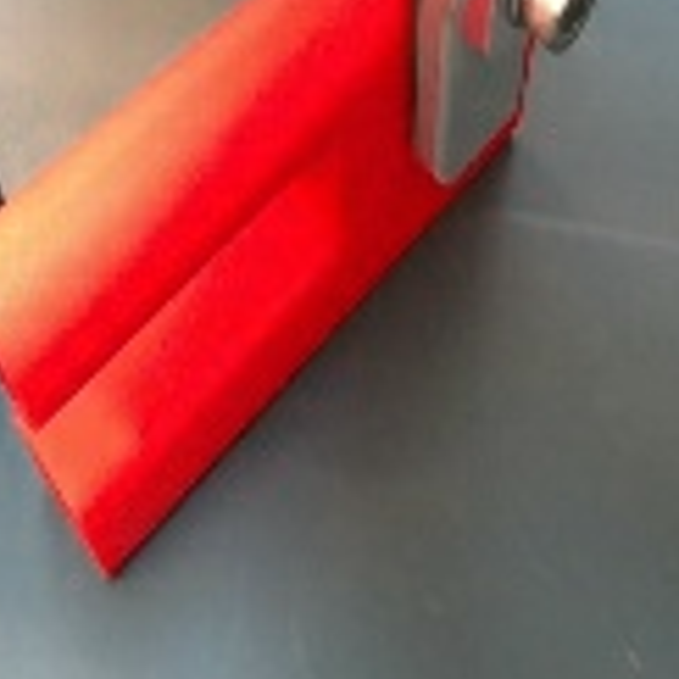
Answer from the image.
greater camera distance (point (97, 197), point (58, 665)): point (58, 665)
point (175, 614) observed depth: 0.138 m
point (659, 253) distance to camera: 0.161 m
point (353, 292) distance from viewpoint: 0.153 m
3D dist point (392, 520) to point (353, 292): 0.030 m
